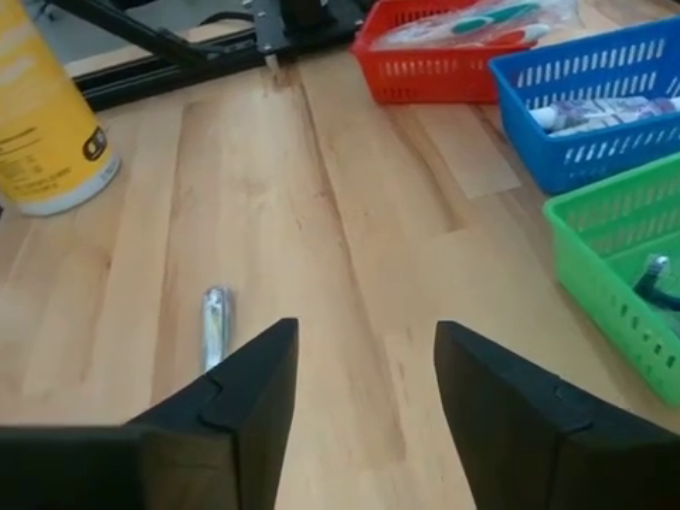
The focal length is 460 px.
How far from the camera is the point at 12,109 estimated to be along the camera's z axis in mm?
350

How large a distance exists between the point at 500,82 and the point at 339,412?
250mm

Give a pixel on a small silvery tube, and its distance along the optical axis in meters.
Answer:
(213, 319), 0.294 meters

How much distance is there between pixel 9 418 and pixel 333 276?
0.222m

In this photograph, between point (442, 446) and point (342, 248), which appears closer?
point (442, 446)

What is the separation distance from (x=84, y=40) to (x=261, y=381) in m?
0.756

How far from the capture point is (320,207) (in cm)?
35.5

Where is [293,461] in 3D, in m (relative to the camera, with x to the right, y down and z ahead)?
(-0.024, 0.105, 0.232)

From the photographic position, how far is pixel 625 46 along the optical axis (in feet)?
1.132

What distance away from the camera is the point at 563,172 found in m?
0.298

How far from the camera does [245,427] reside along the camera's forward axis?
0.064 meters

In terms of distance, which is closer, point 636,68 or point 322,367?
point 322,367

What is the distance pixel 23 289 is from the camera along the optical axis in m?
0.356

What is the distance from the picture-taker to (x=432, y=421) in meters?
0.233

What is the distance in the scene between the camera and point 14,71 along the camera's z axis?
1.121 feet

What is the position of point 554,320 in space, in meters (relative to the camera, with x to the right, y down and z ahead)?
(0.120, 0.037, 0.258)

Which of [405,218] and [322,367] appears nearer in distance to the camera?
[322,367]

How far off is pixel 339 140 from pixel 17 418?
31.4 cm
